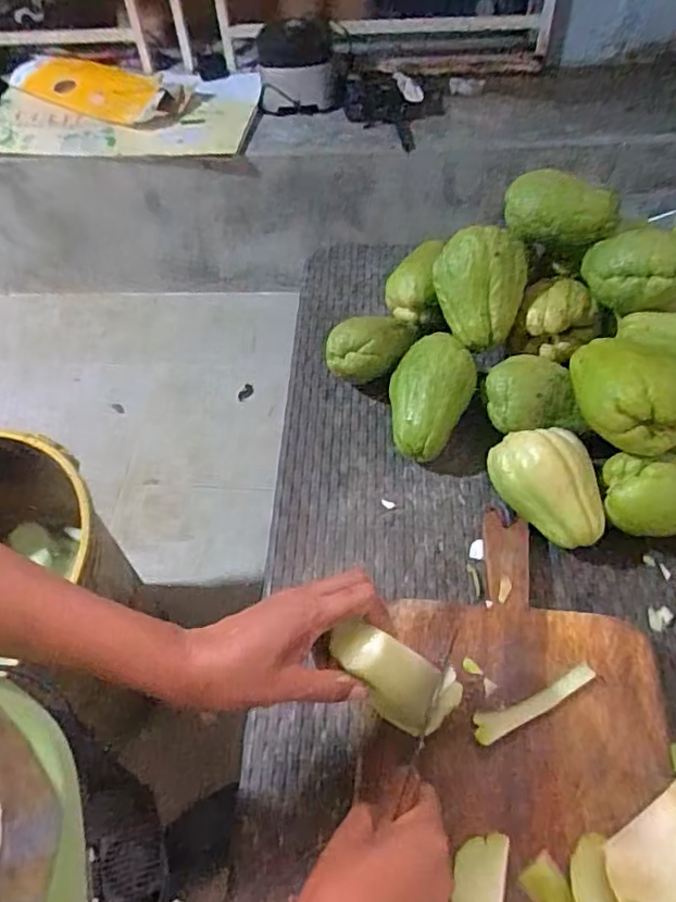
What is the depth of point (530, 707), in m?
0.480
